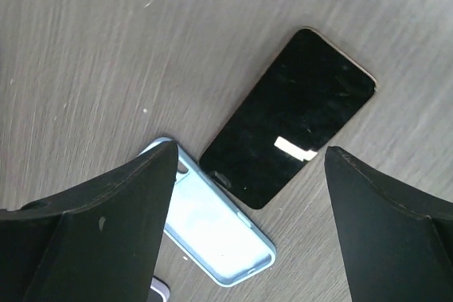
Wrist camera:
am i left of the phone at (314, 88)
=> Yep.
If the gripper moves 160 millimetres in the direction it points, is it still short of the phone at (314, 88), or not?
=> Nope.
